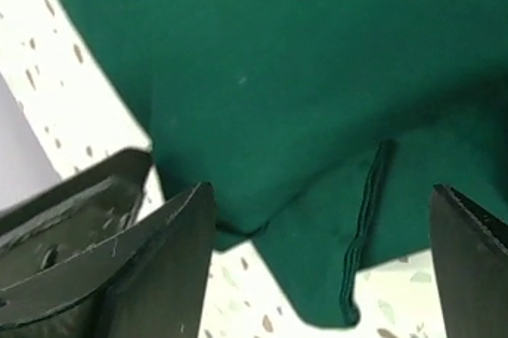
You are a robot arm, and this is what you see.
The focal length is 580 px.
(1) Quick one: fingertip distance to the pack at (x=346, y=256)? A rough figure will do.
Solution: It's 7 cm.
